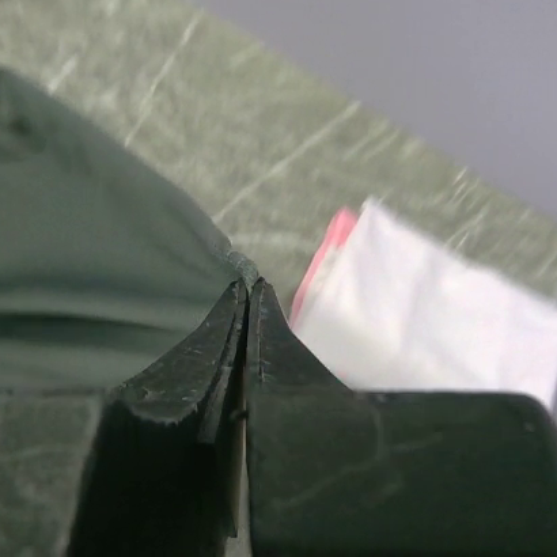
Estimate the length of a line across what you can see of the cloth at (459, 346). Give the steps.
Real span ≈ 26.3 cm
Edge pixels: (328, 274), (552, 398)
Span in the image = √((552 - 328)² + (398 - 274)²) = 256 px
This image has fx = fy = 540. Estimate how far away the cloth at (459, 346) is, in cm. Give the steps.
Distance = focal length × real span / span in the image = 540 × 26.3 / 256 = 55.5 cm
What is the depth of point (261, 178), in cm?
61.9
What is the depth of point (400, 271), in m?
0.566
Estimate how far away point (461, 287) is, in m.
0.584
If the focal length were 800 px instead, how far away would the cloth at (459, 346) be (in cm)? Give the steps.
Distance = focal length × real span / span in the image = 800 × 26.3 / 256 = 82.2 cm
